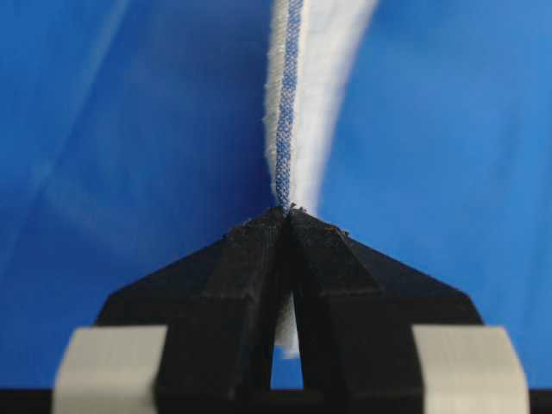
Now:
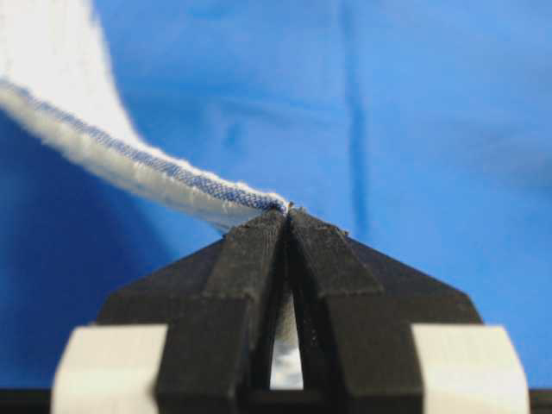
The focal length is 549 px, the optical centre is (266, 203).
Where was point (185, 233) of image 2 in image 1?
[370, 88]
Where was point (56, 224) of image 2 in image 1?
[244, 50]
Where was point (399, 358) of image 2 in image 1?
on the gripper
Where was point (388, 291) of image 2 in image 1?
on the gripper
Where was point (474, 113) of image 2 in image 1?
out of view
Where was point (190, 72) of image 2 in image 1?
out of view
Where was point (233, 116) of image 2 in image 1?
out of view
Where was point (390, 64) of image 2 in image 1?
out of view
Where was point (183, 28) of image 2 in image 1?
out of view
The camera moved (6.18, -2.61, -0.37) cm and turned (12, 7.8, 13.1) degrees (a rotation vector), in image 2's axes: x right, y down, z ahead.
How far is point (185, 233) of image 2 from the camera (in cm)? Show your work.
Same point in image 1: (370, 88)
Lens distortion: small
Without the rotation = (370, 88) rotated by (-12, -7.8, -13.1) degrees = (278, 193)
Shift in x = 278 - 185 = 93 px
Pixels from centre = 278 - 266 = 12 px
Depth = (focal length · move right - pixels from centre · move ahead) / shift = (549 · 6.18 - 12 · (-0.37)) / 93 = (3392.82 - (-4.44)) / 93 = 3397.26 / 93 = 36.5 cm
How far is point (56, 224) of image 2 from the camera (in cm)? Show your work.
Same point in image 1: (244, 50)
Lens distortion: small
Without the rotation = (244, 50) rotated by (-12, -7.8, -13.1) degrees = (150, 183)
Shift in x = 150 - 56 = 94 px
Pixels from centre = 150 - 266 = -116 px
Depth = (focal length · move right - pixels from centre · move ahead) / shift = (549 · 6.18 - (-116) · (-0.37)) / 94 = (3392.82 - 42.92) / 94 = 3349.9 / 94 = 35.6 cm
